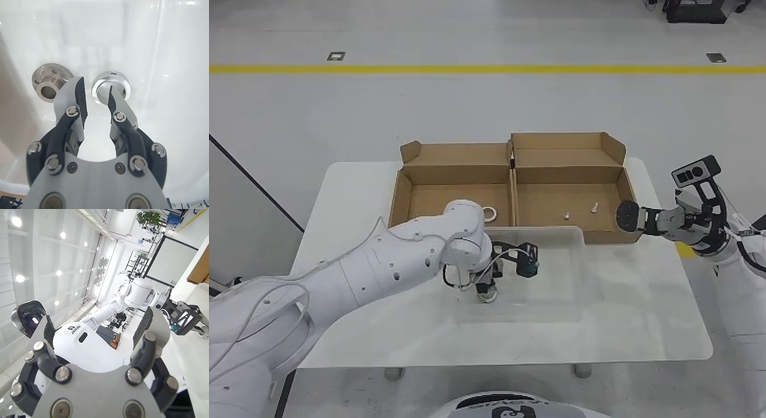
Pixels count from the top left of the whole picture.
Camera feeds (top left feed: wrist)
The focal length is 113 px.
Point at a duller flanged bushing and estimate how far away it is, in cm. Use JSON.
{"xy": [49, 82], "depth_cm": 12.7}
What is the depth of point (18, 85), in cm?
14.8
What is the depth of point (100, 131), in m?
0.199
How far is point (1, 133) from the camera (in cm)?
12.1
